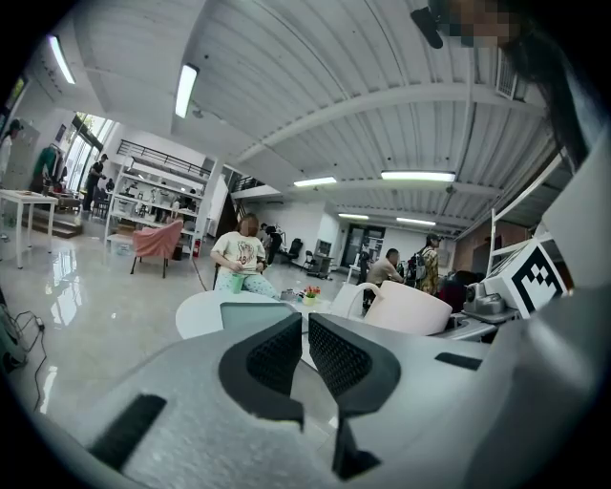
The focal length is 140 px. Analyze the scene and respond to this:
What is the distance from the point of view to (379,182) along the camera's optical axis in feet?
9.782

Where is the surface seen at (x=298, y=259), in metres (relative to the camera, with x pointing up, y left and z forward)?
(-0.579, 0.273, 5.328)

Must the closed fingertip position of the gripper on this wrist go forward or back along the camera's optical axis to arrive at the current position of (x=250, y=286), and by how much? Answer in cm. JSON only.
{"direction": "forward", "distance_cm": 113.4}

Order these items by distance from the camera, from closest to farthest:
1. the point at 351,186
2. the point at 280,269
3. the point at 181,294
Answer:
the point at 181,294 → the point at 351,186 → the point at 280,269

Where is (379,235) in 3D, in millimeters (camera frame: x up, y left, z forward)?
(303, -2682, 4916)

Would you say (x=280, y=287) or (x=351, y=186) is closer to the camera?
(x=280, y=287)

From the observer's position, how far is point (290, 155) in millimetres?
2968

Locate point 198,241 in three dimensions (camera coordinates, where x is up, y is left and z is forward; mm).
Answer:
(62, 2588, 3012)

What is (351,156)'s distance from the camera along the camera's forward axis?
2497 millimetres

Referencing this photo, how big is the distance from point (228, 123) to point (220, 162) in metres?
1.602

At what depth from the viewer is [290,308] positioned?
0.674 m

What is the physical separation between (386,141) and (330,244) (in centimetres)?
382.1

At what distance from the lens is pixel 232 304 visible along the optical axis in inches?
21.57

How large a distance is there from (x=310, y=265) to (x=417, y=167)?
4.038 metres

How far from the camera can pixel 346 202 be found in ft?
16.743

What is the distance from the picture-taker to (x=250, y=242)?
1453mm

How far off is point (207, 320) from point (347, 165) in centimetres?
340.3

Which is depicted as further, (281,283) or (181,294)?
(281,283)

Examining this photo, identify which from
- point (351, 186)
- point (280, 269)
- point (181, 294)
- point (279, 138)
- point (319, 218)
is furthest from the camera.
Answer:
point (319, 218)

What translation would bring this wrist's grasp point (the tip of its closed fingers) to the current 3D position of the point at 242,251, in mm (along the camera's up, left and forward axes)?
(-24, 623, 1240)

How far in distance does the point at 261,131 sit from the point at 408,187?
3.290 m

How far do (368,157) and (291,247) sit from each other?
12.779ft

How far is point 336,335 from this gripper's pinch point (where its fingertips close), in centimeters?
3.8

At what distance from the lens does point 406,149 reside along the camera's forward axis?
1.818 metres

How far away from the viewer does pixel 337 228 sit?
5.453 meters

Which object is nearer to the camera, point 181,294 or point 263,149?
point 181,294

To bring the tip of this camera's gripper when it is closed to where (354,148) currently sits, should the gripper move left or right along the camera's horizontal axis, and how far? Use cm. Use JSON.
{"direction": "right", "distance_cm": 87.4}
